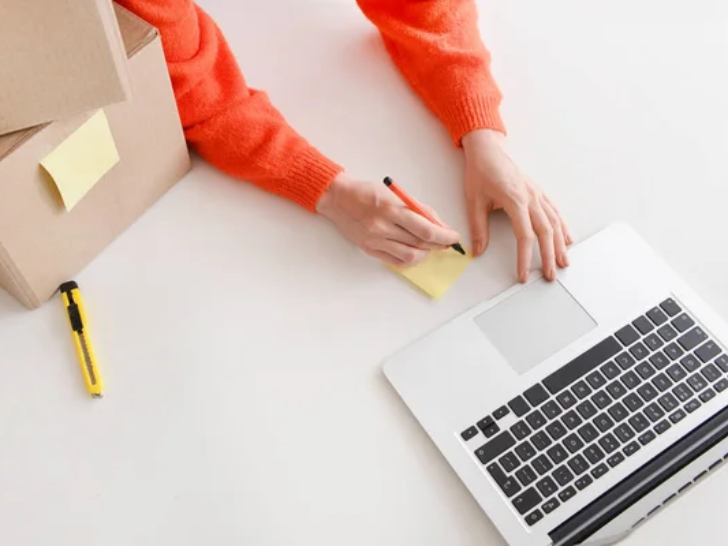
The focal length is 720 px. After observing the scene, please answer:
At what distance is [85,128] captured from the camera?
2.10ft

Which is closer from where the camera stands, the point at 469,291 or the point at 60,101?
the point at 60,101

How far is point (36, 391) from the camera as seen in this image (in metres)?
0.70

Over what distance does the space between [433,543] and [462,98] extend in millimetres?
507

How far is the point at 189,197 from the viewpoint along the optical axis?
818 millimetres

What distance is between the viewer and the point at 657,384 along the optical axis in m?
0.73

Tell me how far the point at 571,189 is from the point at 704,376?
10.2 inches

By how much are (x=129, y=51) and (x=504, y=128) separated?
1.47 feet

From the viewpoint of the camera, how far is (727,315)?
31.3 inches

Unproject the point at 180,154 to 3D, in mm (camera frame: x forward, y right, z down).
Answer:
(798, -205, -132)

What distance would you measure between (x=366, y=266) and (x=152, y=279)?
232 millimetres

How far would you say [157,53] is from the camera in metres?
0.67

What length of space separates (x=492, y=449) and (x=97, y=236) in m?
0.46

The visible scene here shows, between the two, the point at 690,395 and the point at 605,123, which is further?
the point at 605,123

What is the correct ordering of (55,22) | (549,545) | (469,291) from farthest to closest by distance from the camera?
1. (469,291)
2. (549,545)
3. (55,22)

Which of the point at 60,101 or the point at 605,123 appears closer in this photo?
the point at 60,101

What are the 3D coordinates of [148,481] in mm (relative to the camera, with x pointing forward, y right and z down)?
(668, -202, 195)

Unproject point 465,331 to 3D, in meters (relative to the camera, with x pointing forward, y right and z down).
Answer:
(0.76, 0.11, 0.06)

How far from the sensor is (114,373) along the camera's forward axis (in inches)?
28.0

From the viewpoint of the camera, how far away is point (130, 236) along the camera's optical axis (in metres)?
0.79

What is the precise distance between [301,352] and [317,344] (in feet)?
0.06

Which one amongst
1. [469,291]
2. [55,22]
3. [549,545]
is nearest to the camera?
[55,22]

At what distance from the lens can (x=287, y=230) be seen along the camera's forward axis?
808 mm
